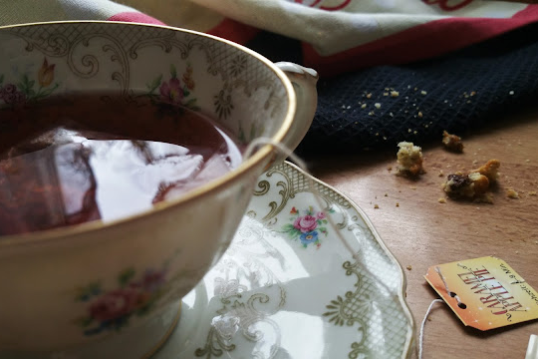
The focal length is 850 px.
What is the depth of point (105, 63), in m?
0.278
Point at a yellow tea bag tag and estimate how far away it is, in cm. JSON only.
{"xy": [486, 293], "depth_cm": 26.4}
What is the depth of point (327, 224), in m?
0.270
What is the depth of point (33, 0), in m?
0.338
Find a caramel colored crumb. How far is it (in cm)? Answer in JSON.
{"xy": [473, 183], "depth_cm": 30.8}
